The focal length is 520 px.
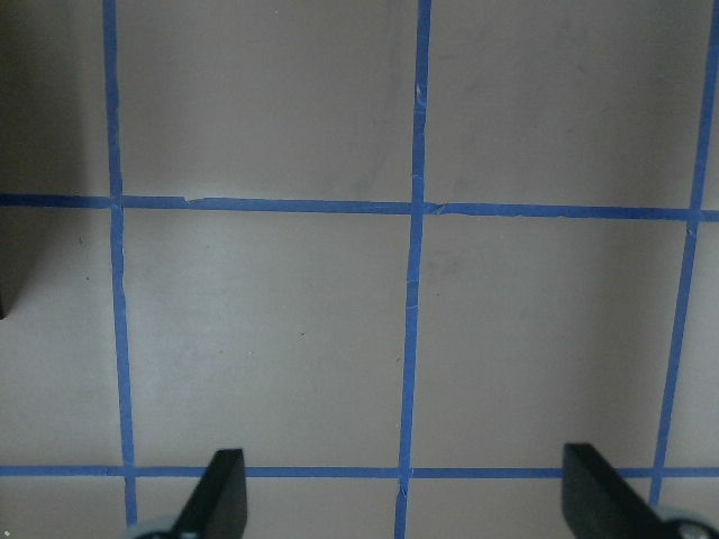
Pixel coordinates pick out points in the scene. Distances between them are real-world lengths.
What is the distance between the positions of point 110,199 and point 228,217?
9.6 centimetres

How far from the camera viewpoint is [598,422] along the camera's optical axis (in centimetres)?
47.7

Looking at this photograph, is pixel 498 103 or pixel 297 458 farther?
pixel 297 458

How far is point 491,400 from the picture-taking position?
1.538 feet

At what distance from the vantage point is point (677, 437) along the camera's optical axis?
1.584ft

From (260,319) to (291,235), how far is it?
78 mm

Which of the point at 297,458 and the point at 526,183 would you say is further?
the point at 297,458

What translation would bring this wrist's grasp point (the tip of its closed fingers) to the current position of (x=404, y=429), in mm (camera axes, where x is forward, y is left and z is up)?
(310, -27, -86)

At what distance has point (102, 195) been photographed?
1.391 ft

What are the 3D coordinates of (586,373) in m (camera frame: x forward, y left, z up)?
(0.468, -0.202, -0.093)

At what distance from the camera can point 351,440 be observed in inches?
18.51

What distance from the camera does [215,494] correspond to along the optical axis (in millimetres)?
120

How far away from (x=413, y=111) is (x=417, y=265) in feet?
0.41

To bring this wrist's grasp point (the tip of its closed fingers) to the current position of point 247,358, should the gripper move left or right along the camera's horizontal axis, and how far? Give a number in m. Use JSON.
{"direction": "left", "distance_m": 0.111}

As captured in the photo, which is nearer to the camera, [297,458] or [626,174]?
[626,174]

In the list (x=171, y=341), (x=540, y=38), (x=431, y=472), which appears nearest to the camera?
(x=540, y=38)

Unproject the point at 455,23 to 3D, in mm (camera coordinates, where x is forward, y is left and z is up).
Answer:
(413, -74, 195)

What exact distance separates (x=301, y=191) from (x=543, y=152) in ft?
0.66

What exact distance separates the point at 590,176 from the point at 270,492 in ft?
1.30

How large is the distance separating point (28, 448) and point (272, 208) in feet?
1.00

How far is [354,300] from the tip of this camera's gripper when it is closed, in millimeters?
290

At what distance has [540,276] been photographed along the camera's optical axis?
45.1cm

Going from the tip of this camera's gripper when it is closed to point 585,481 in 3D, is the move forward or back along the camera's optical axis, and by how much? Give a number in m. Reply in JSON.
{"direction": "back", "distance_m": 0.031}

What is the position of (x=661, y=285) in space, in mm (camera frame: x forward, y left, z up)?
(457, -262, -14)

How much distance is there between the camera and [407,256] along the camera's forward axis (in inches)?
17.45

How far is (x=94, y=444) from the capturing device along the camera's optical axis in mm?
461

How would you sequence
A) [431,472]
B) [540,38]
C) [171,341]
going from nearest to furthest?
[540,38] < [171,341] < [431,472]
